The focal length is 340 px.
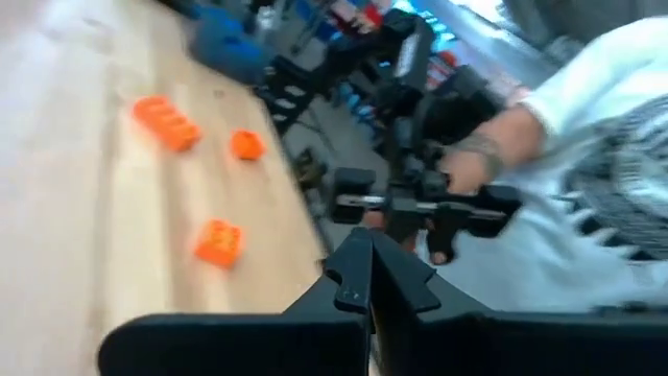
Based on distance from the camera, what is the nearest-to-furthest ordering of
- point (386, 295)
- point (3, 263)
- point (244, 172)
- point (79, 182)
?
point (386, 295) < point (3, 263) < point (79, 182) < point (244, 172)

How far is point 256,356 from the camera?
3.6cm

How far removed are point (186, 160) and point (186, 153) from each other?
0.01 metres

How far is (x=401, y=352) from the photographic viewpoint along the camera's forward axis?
0.07m

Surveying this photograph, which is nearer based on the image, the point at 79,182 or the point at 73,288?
the point at 73,288

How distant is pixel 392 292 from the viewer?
0.244ft

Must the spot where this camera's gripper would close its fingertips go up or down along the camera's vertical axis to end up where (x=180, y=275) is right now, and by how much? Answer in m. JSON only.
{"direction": "down", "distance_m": 0.047}

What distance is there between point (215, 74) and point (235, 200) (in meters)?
0.30

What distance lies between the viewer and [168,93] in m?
0.44

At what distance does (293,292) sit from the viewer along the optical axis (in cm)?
33.3

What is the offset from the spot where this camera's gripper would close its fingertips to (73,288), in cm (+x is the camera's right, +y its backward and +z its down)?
(-17.5, -9.9, 4.2)

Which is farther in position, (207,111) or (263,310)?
(207,111)

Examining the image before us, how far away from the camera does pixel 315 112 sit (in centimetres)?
350.6

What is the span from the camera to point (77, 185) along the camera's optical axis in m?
0.26

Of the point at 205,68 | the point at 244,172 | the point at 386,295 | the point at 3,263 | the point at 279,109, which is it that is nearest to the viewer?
the point at 386,295

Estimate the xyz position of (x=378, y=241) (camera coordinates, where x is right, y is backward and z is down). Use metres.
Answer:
(0.012, -0.095, 0.014)

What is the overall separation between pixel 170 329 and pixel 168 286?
9.81 inches

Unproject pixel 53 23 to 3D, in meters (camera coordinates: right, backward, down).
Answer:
(-0.325, -0.383, -0.193)

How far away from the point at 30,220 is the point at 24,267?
0.04m

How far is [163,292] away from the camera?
9.63 inches

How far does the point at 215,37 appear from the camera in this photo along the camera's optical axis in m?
0.55

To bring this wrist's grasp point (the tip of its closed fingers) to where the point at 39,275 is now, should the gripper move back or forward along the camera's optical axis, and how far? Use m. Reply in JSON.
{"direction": "forward", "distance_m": 0.092}

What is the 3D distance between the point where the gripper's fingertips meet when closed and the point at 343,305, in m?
0.05

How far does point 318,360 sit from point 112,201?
296 millimetres

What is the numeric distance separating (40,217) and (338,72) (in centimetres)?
77.0

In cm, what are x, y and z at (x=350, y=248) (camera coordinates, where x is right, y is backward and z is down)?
(0.3, -9.0, 1.5)
